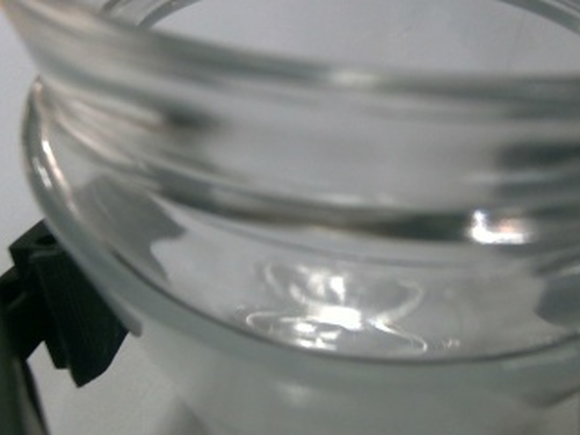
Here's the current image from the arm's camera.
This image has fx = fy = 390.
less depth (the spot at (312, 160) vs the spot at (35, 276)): the spot at (35, 276)
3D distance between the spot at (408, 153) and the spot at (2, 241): 171mm
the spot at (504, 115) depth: 195mm
